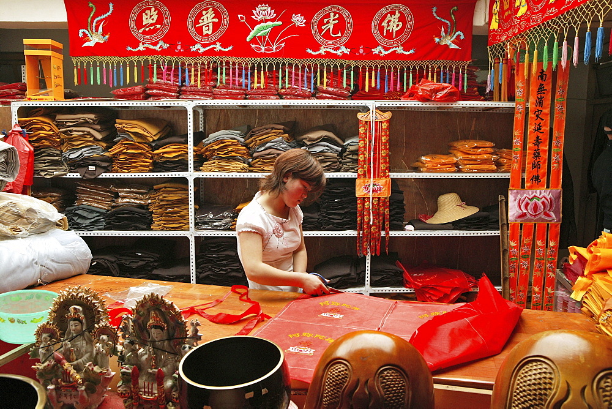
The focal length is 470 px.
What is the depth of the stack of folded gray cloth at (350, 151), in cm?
368.9
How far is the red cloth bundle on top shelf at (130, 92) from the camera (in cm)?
368.8
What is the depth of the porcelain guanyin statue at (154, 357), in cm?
76.9
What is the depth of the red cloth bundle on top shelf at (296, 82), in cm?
370.7
